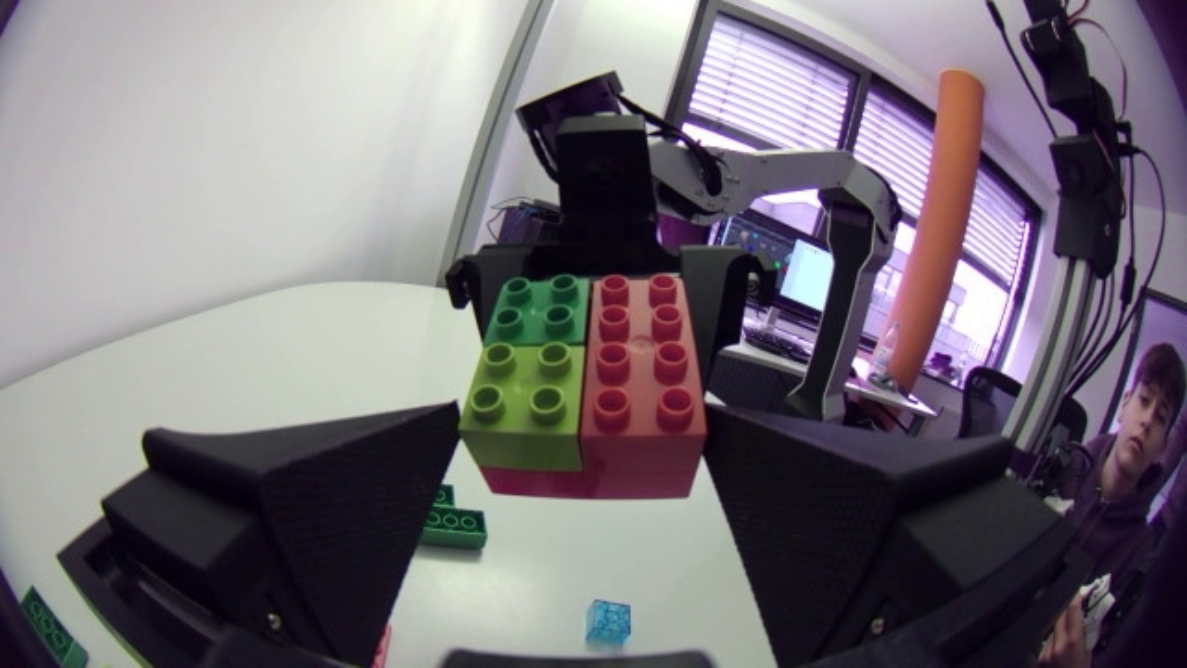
What would you say the width of the red block near (640, 436) is? Answer in centimetres. Leave out the unit.
3.0
I want to know how far the lime-green square brick near (522, 411) is from the camera. Answer in centimetres. Leave out the unit.
10.4
How far does the camera sit from the red block near (640, 436)? Answer in centimetres. Leave out the unit.
9.6
